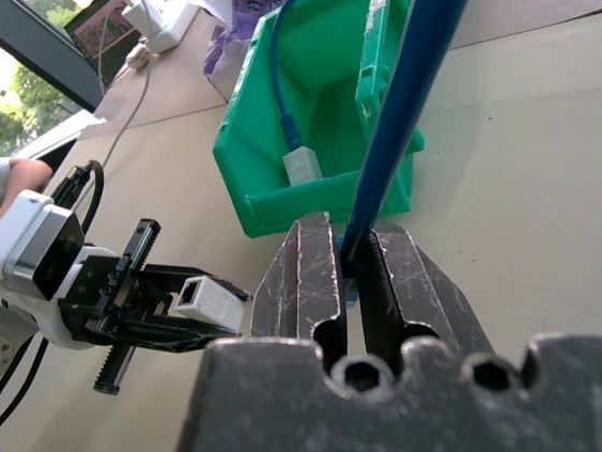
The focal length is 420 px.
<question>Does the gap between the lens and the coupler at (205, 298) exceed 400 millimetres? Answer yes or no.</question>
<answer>No.</answer>
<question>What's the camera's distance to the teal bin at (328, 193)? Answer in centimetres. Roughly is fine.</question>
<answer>25 centimetres.</answer>
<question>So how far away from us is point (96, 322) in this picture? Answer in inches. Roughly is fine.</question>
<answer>9 inches.</answer>
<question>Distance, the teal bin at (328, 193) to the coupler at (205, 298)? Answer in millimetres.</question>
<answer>93 millimetres.</answer>
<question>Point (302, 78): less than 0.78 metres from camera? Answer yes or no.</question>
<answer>Yes.</answer>
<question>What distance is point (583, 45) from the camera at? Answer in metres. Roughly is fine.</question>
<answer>0.24 metres.</answer>
